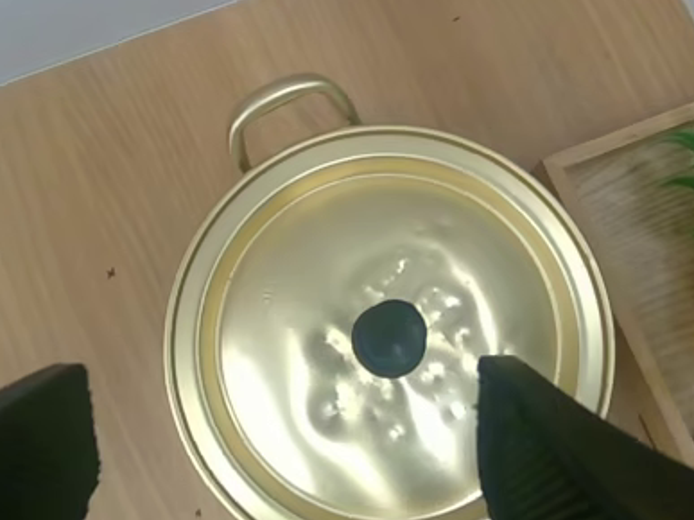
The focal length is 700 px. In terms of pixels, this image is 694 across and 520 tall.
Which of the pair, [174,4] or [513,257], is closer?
[513,257]

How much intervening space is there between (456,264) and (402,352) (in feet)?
0.163

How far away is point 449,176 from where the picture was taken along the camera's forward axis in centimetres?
28.1

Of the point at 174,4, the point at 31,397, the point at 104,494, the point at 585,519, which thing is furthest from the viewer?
the point at 174,4

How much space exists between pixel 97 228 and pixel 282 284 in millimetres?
129

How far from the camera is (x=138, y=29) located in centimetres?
37.0

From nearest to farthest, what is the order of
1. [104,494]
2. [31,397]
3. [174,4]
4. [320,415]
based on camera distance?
[31,397] < [320,415] < [104,494] < [174,4]

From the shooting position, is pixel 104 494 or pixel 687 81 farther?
pixel 687 81

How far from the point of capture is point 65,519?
11.3cm

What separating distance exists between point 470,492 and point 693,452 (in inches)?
4.60

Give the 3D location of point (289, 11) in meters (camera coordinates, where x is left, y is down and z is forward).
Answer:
(0.031, -0.136, 0.378)

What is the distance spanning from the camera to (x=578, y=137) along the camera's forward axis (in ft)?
1.186

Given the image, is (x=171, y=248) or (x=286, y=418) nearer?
(x=286, y=418)

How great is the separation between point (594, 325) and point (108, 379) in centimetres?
22.3

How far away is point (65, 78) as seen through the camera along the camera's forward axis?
368 millimetres

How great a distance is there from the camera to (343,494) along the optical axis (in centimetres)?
25.9

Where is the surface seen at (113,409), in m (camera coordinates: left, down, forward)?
(0.110, 0.071, 0.334)

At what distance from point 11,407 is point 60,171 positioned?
0.285m

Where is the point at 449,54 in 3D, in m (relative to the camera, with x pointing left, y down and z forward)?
(-0.055, -0.111, 0.372)

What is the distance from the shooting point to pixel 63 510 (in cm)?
11.3

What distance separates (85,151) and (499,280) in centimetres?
22.3

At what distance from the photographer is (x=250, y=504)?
10.08 inches

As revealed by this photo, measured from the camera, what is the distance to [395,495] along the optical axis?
25.9 centimetres
